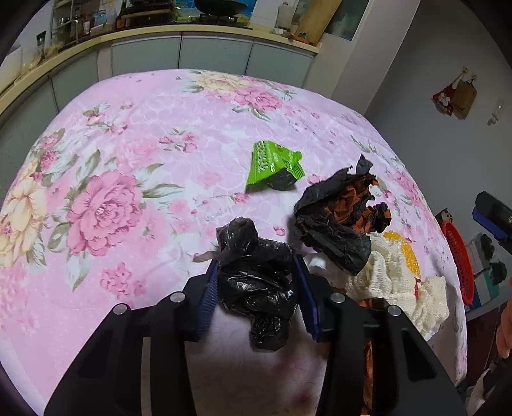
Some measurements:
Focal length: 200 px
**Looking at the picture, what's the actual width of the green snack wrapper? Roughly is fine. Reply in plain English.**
Best guess: 48 mm.

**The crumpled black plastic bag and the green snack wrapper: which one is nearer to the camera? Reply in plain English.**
It's the crumpled black plastic bag.

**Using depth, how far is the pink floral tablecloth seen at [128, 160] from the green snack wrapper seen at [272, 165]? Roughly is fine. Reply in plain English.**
Around 136 mm.

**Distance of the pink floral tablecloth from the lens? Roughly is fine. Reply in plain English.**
156 mm or so.

